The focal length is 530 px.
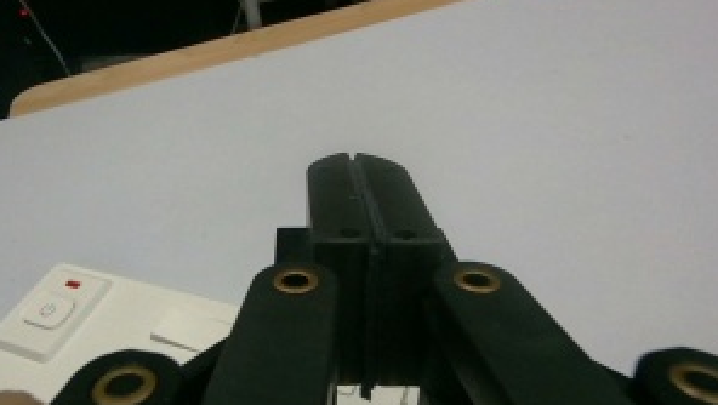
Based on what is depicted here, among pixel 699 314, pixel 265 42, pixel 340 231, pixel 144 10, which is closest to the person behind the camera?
pixel 340 231

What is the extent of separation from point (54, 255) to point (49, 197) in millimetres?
50

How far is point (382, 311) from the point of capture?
0.086 m

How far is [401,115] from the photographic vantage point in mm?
319

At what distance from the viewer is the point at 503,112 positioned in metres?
0.315

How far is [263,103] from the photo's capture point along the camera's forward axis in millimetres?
342

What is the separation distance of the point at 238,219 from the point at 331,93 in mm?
125

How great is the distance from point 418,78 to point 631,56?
5.33 inches

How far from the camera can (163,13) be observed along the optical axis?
6.363ft

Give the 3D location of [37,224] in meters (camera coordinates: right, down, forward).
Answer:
(-0.167, 0.011, 0.259)

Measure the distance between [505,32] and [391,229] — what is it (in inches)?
13.57

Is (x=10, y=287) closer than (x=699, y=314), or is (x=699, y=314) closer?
(x=699, y=314)

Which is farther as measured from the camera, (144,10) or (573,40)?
(144,10)

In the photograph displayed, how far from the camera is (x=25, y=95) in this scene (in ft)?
1.376

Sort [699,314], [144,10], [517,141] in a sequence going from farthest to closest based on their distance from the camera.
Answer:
[144,10]
[517,141]
[699,314]

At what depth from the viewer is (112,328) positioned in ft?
0.579

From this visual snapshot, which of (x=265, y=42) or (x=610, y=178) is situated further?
(x=265, y=42)

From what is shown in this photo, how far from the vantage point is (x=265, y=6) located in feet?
6.494

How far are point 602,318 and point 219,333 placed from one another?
0.464 ft

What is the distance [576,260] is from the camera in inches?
8.88

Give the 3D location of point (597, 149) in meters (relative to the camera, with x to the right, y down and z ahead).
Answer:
(0.122, -0.027, 0.282)

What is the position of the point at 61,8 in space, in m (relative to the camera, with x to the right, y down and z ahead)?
(-1.072, -0.701, 1.836)

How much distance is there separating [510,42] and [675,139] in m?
0.137
